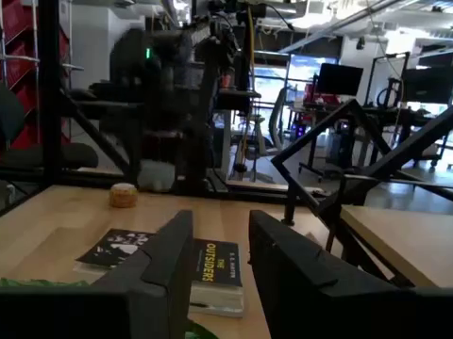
fingers to the book @ 218,293 forward along the approach axis (inches): 7.7
